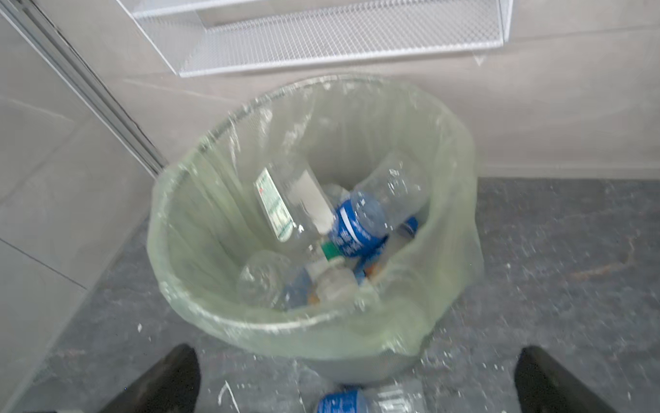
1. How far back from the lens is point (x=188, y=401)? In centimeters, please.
Its depth is about 9.6 centimeters.
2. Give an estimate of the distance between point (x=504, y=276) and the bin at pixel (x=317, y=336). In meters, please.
Close to 0.363 meters.
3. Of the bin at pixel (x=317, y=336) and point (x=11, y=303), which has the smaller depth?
The bin at pixel (x=317, y=336) is nearer.
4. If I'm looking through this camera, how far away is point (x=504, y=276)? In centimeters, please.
Looks like 46.0 centimeters.
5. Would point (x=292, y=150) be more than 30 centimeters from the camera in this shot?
Yes.
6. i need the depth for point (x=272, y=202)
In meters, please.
0.360 meters from the camera.
